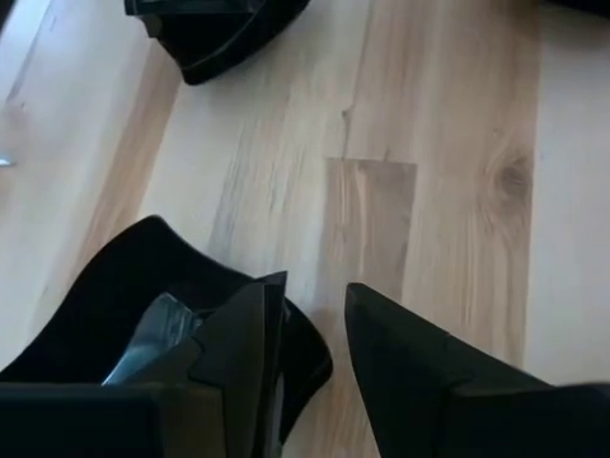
I'm trying to figure out if the spot at (572, 160) or the spot at (14, 350) is closer to the camera. Which? spot at (572, 160)
Is the spot at (497, 305) in front of the spot at (348, 45), as seen from the camera? (Y/N) Y
Depth of the spot at (463, 97) from the viewer? (Unit: cm) 18.8
Let me know whether the spot at (576, 47) is farther from the camera than 10 centimeters. (Y/N) Y
What's the distance from my viewpoint to the spot at (432, 146)? (Unit: cm) 18.4
Quick check: how far is the spot at (497, 305) from the spot at (14, 350)? (Unit: cm) 22.9
